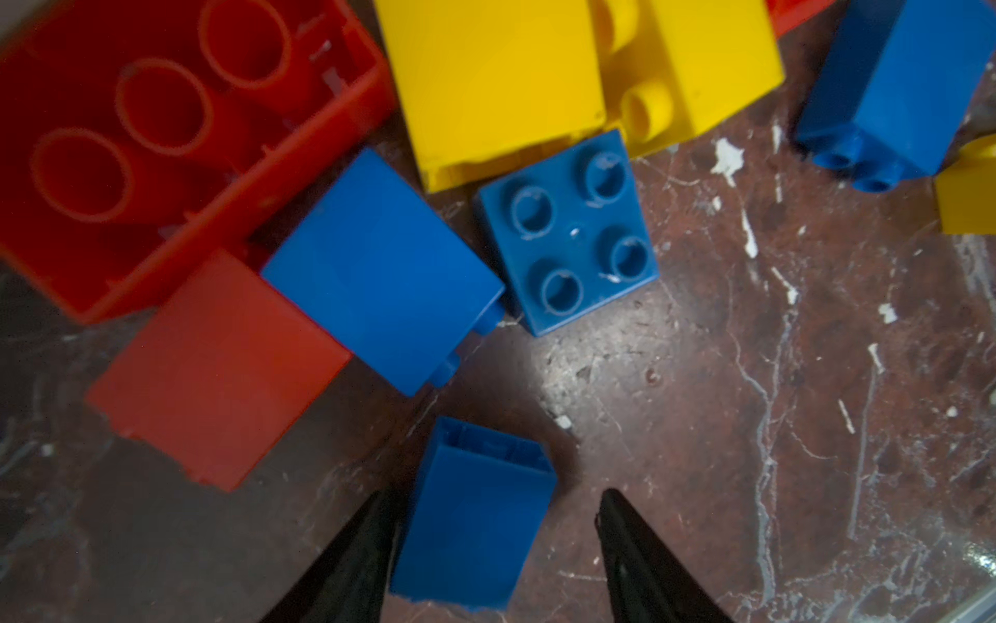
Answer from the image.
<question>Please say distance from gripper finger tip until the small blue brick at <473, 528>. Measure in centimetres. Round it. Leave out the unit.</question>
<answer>1</answer>
